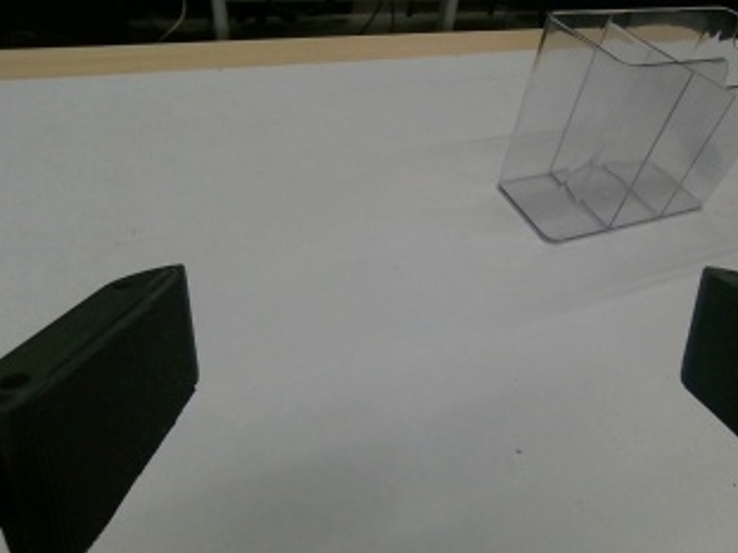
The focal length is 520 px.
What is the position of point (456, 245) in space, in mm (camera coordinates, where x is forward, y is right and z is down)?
(275, 47, -17)

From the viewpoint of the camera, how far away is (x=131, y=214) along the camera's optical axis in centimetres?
27.2

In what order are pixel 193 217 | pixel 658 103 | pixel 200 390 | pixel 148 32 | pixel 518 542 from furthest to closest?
pixel 148 32 > pixel 193 217 > pixel 658 103 > pixel 200 390 > pixel 518 542

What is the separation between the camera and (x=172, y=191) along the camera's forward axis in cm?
28.8

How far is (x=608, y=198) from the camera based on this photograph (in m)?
0.27

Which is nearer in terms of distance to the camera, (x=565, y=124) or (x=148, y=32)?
(x=565, y=124)

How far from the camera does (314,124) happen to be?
348 millimetres

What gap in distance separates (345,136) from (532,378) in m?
0.20

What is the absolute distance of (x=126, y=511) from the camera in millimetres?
173

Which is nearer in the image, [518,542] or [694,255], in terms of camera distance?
[518,542]

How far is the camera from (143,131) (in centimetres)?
32.5

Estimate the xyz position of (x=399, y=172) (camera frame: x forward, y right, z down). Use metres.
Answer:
(0.317, 0.019, -0.064)

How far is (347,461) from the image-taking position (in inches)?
7.42

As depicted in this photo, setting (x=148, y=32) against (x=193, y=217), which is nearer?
(x=193, y=217)

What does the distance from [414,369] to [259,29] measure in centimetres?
198.4

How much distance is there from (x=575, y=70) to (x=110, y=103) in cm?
28.6

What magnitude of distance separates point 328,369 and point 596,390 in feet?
0.38

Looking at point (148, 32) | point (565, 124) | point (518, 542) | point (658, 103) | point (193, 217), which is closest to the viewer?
point (518, 542)

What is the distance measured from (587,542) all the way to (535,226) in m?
0.17

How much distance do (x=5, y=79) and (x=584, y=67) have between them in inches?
15.65

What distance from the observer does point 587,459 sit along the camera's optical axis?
0.635 feet

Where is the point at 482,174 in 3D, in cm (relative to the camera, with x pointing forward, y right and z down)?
(32.3, 7.3, -6.5)

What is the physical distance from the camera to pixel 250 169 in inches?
12.10
